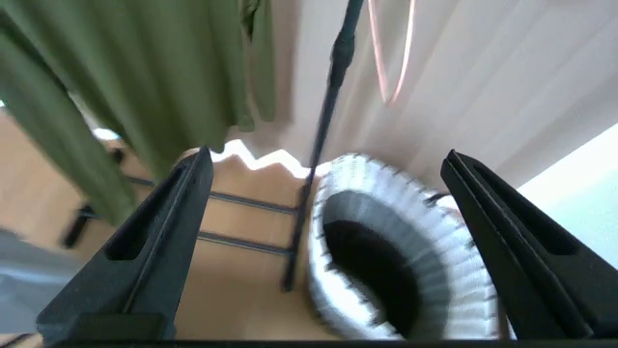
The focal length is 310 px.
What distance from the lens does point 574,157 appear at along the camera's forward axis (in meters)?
0.85

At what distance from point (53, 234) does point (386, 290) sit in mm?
1054

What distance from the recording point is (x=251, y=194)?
1.09m

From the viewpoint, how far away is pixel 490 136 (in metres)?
0.93

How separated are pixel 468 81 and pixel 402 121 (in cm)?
21.3

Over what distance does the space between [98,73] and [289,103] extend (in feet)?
1.65

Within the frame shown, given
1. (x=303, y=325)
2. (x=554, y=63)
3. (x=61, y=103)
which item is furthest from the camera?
(x=303, y=325)

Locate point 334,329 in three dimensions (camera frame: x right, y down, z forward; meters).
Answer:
(0.072, 0.456, 0.922)

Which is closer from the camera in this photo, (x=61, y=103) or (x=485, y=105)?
(x=61, y=103)

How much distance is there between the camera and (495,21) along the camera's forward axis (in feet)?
2.17

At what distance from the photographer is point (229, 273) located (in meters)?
0.98

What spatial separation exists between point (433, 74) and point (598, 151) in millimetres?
463

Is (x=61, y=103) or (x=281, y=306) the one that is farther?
(x=281, y=306)

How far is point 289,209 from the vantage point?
108.9 cm

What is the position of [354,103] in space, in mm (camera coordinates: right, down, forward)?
(129, -205, 905)

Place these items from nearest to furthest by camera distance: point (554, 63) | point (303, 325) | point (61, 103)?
point (61, 103) < point (554, 63) < point (303, 325)

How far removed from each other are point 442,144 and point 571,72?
37.1cm

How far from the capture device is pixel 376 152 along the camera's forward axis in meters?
1.09

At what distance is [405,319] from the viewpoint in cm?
94.3

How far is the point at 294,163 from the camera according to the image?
1.17m

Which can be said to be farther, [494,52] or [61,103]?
[494,52]

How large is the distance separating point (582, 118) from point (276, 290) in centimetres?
96.6

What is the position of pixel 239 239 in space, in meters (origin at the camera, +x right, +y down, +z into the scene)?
(-0.230, 0.211, 1.026)
